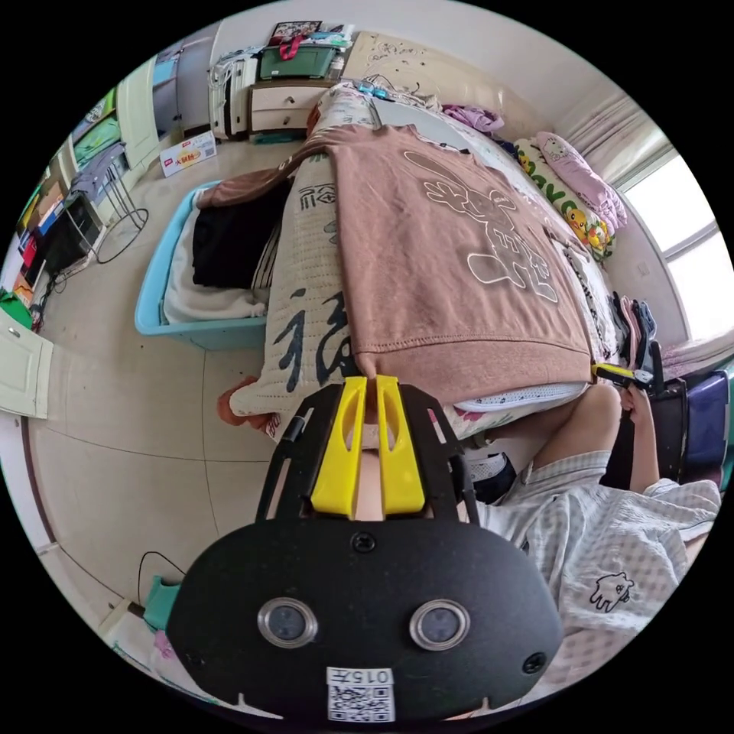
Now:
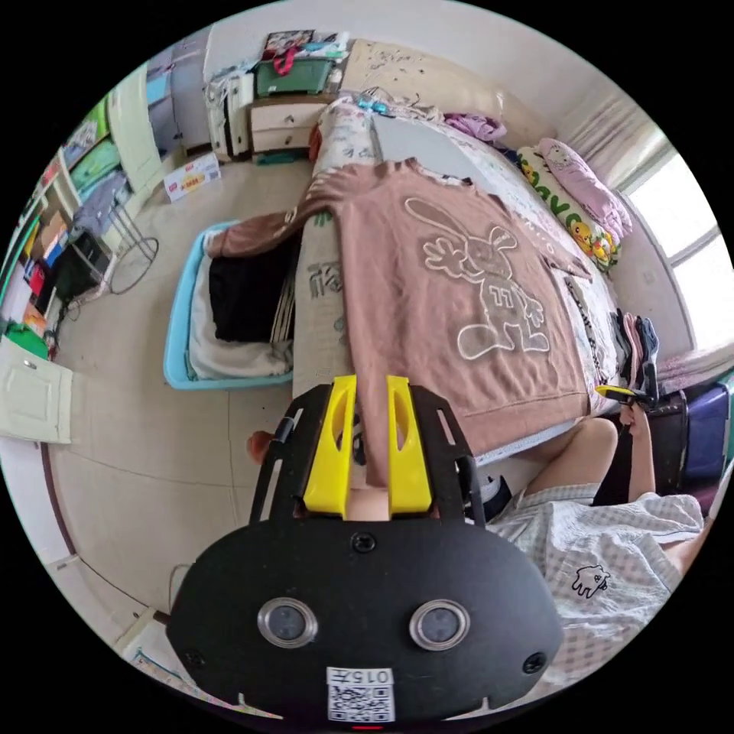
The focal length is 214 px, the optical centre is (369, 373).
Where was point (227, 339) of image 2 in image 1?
[205, 284]
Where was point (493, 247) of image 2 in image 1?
[494, 203]
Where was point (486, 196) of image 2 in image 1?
[484, 167]
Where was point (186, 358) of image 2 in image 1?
[160, 308]
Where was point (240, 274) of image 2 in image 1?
[227, 220]
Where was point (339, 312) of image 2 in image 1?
[331, 218]
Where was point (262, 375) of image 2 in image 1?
[238, 317]
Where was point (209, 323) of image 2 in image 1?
[188, 268]
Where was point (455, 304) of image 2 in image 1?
[461, 232]
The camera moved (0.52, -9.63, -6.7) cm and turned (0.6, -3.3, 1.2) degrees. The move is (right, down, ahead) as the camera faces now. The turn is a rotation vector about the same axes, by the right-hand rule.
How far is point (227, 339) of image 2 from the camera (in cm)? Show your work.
Same point in image 1: (205, 284)
Lens distortion: too large to triangulate
Depth by eye ≈ 43.7 cm
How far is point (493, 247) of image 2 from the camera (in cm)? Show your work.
Same point in image 1: (494, 203)
Lens distortion: too large to triangulate
Depth by eye ≈ 39.3 cm
